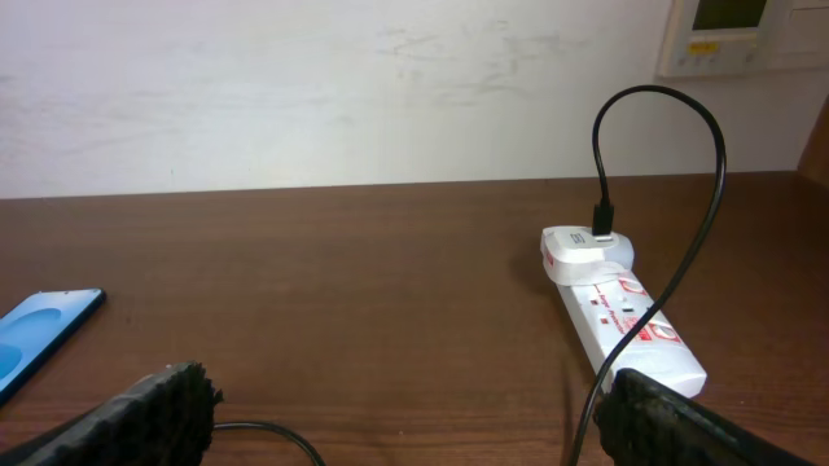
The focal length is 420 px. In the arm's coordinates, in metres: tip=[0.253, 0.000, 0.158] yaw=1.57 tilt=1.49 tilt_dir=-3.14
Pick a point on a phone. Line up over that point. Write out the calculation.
Phone: at (44, 319)
Where the gripper would land: below the image
Offset right in the image ~ -0.340 m
Offset up in the image ~ 0.220 m
Image right, in the arm's axes = (cos(yaw), sin(yaw)) = (cos(1.57), sin(1.57)) = (0.001, 1.000)
Image up, in the arm's axes = (-sin(yaw), cos(yaw)) = (-1.000, 0.001)
Move = offset right * image right + offset up * image up = -0.340 * (0.001, 1.000) + 0.220 * (-1.000, 0.001) = (-0.220, -0.340) m
New position = tip + move = (0.253, 0.000) + (-0.220, -0.340) = (0.033, -0.340) m
Distance to move = sqrt((-0.220)**2 + (-0.340)**2) = 0.405 m
Already lined up (within 0.02 m)? 0.405 >= 0.02, so no
